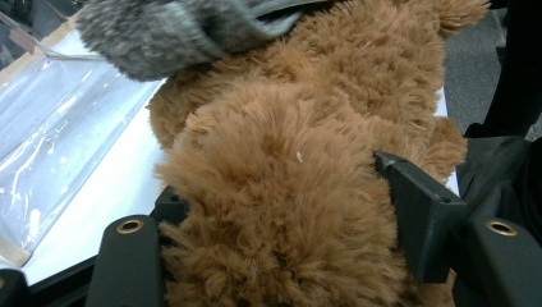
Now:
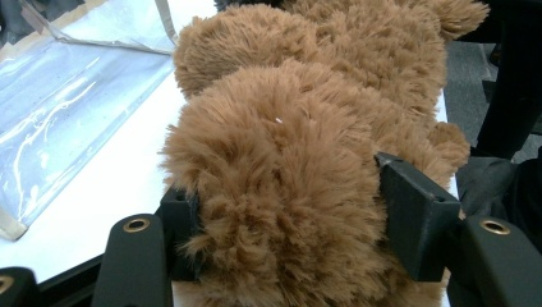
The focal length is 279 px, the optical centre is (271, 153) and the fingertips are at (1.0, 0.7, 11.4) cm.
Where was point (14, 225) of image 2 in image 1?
[18, 253]
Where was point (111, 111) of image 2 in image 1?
[105, 128]
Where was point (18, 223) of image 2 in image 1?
[22, 250]
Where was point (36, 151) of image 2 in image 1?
[35, 174]
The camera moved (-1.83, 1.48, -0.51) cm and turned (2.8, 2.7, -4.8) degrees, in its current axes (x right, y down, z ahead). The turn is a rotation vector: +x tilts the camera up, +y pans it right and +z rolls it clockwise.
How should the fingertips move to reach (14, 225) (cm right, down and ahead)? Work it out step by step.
In image 1: (18, 253)
Lens distortion: small
Corrected for the turn = (18, 253) rotated by (-2.8, -2.7, 4.8) degrees = (-21, 250)
Disparity in x = -21 - 14 = -35 px
Pixels from centre = -21 - 271 = -292 px
Depth = (focal length × move right - pixels from centre × move ahead) / disparity = (279 × (-1.83) - (-292) × (-0.51)) / (-35) = (-510.57 - 148.92) / (-35) = -659.49 / (-35) = 18.8 cm
Right of the camera ≈ -17.5 cm
Down from the camera ≈ 4.9 cm
Offset = (right, down, depth) - fingertips = (-17.5, 4.9, 18.8) - (1.0, 0.7, 11.4) = (-18.5, 4.2, 7.4) cm
Would closing now pinch that exact spot? no
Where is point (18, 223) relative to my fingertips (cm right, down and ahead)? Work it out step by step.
In image 1: (22, 250)
Lens distortion: small
Corrected for the turn = (22, 250) rotated by (-2.8, -2.7, 4.8) degrees = (-16, 247)
Disparity in x = -16 - 18 = -34 px
Pixels from centre = -16 - 271 = -287 px
Depth = (focal length × move right - pixels from centre × move ahead) / disparity = (279 × (-1.83) - (-287) × (-0.51)) / (-34) = (-510.57 - 146.37) / (-34) = -656.94 / (-34) = 19.3 cm
Right of the camera ≈ -17.7 cm
Down from the camera ≈ 4.9 cm
Offset = (right, down, depth) - fingertips = (-17.7, 4.9, 19.3) - (1.0, 0.7, 11.4) = (-18.7, 4.2, 7.9) cm
Would closing now pinch that exact spot? no
